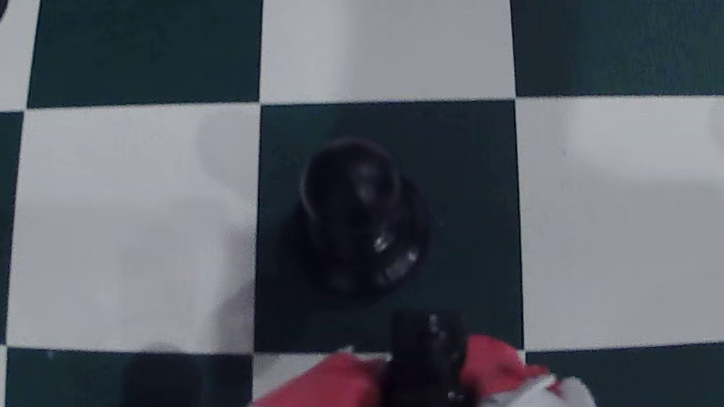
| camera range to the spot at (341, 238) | 139 millimeters |
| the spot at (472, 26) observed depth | 158 millimeters |
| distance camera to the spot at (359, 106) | 155 millimeters |
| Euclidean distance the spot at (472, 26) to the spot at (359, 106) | 21 millimeters |
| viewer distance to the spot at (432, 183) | 152 millimeters |
